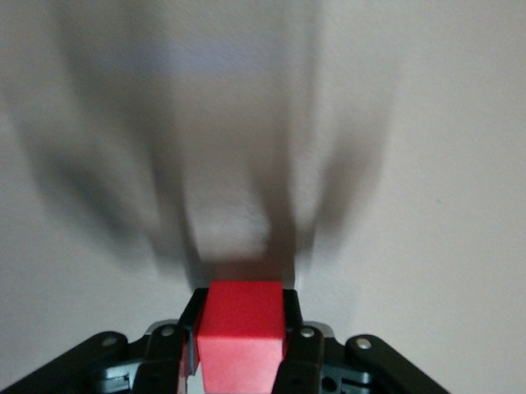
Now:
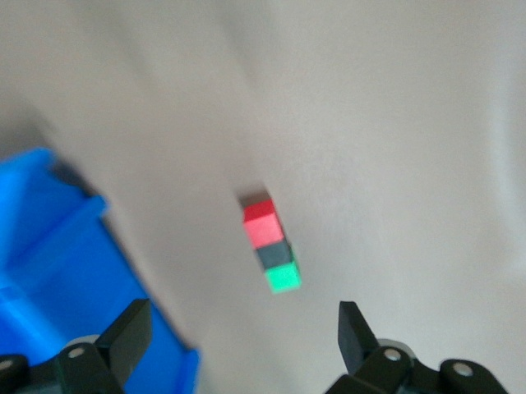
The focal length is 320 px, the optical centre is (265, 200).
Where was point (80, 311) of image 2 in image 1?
out of view
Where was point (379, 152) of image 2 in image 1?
[497, 206]
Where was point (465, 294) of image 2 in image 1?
out of view
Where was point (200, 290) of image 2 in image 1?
out of view
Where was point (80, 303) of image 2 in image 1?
out of view
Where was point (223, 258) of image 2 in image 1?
[35, 320]
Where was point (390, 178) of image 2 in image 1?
[481, 269]
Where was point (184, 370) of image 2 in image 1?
out of view
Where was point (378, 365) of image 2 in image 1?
on the gripper
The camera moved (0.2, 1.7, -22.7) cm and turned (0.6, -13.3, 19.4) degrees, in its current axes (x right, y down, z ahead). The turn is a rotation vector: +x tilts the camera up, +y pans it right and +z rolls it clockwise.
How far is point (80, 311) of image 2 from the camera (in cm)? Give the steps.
Match in image 1: out of view, so can't triangulate
Depth by eye ~ 28.0 cm
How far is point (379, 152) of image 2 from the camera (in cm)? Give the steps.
Match in image 1: (497, 206)
Lens distortion: small
Corrected for the turn = (497, 206) rotated by (-0.6, 13.3, -19.4) degrees = (620, 101)
Shift in x = 620 - 379 = 241 px
Pixels from centre = 620 - 265 = 355 px
Depth = (focal length * move right - pixels from centre * move ahead) / shift = (320 * 0.2 - 355 * (-22.7)) / 241 = (64 - (-8058.5)) / 241 = 8122.5 / 241 = 33.7 cm
